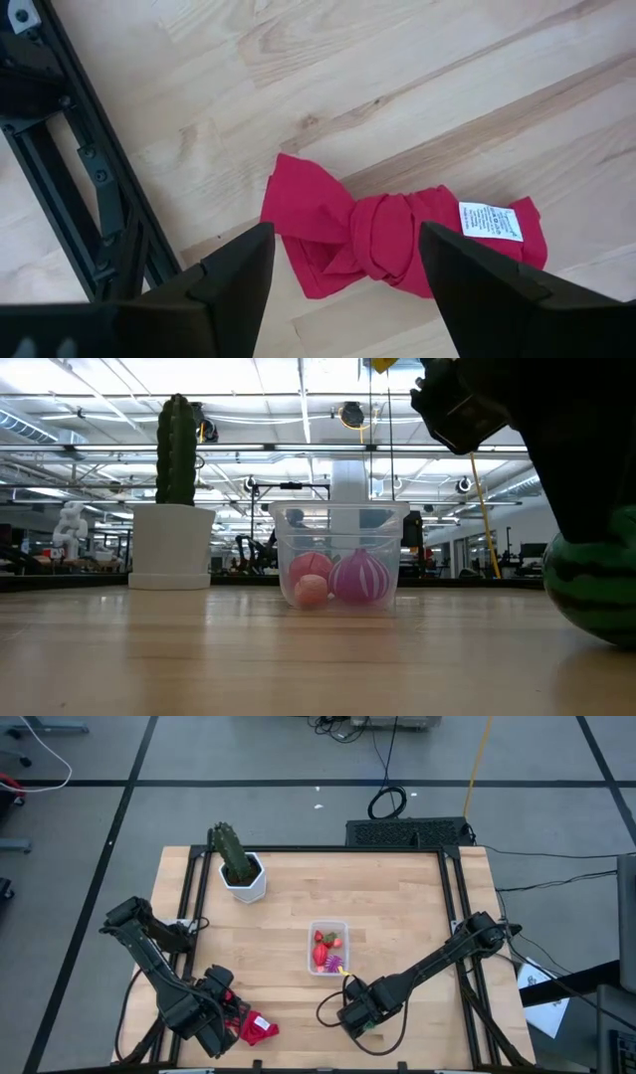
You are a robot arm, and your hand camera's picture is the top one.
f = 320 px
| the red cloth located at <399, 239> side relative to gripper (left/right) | right |
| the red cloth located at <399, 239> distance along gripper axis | 97 mm |
